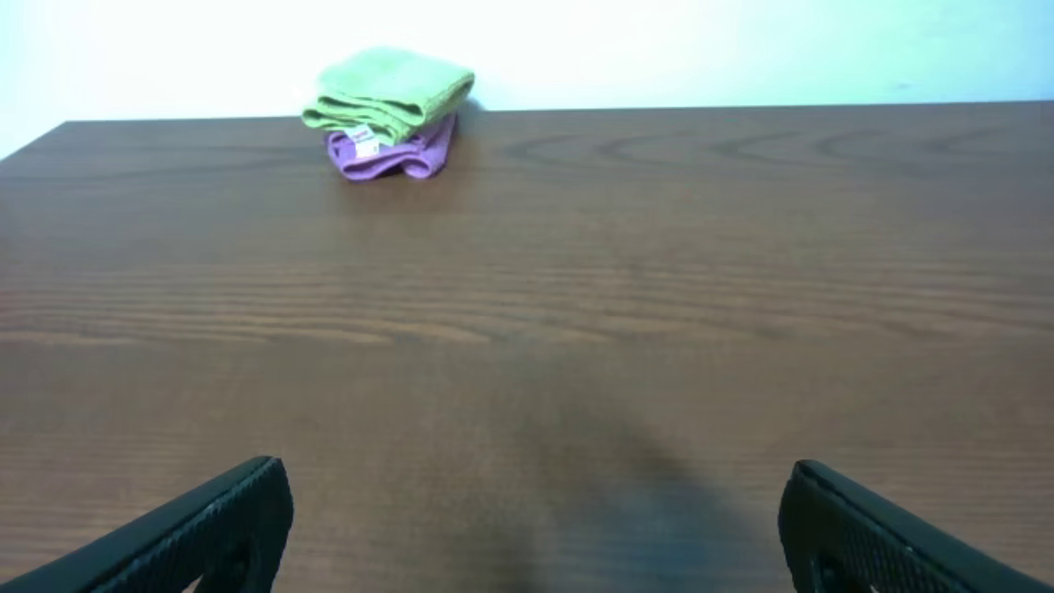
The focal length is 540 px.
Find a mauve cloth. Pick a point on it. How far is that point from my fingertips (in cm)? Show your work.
Where the fingertips would meet: pixel (526, 486), depth ≈ 9.5 cm
Mauve cloth: pixel (419, 155), depth ≈ 46.2 cm
Ahead = object depth - fingertip depth = 46.2 - 9.5 = 36.7 cm
Right of the fingertips ≈ -9.7 cm
Down from the fingertips ≈ -15.6 cm
Total distance = √(ahead² + right² + down²) = √(36.7² + (-9.7)² + (-15.6)²) = 41.0 cm
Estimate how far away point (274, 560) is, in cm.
9.1
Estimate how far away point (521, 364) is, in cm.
31.0
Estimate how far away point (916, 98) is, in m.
0.583
